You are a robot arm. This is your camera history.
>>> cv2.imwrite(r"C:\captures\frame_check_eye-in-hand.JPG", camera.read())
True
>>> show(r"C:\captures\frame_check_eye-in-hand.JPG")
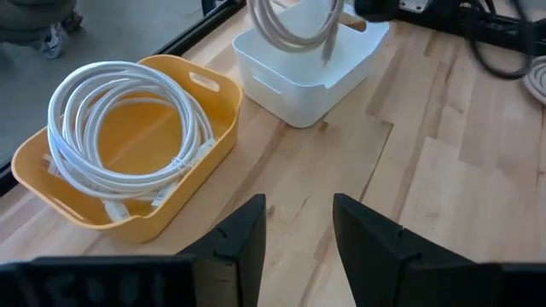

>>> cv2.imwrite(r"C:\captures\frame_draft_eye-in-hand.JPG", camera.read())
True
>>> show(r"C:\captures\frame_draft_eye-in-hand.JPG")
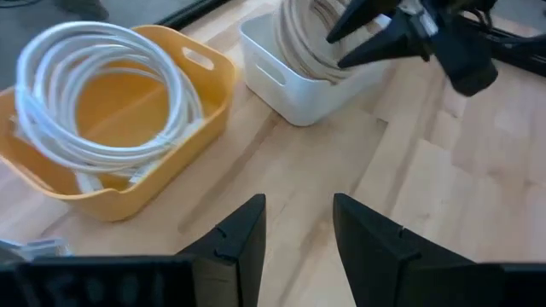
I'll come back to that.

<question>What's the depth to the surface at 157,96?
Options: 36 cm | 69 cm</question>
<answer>36 cm</answer>
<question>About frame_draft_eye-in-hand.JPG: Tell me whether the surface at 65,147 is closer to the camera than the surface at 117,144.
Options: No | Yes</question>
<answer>Yes</answer>
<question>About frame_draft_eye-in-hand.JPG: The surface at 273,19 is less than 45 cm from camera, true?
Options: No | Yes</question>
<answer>Yes</answer>
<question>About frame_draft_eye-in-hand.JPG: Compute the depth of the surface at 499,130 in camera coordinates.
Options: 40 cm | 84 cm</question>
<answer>40 cm</answer>
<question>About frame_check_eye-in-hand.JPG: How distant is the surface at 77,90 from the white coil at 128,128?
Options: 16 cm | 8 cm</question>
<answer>8 cm</answer>
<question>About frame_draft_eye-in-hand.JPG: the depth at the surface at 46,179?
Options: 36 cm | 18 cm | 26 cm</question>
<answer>26 cm</answer>
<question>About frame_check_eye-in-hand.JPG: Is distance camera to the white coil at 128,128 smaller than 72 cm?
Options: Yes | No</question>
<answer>Yes</answer>
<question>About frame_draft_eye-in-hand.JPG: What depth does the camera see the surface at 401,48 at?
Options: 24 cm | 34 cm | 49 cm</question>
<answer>24 cm</answer>
